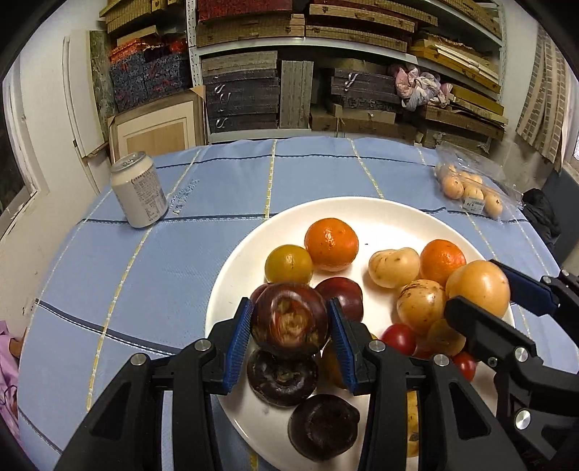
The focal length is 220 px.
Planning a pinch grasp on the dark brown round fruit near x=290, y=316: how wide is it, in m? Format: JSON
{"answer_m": 0.038}
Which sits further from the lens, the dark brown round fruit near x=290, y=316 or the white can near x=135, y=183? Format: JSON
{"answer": "white can"}
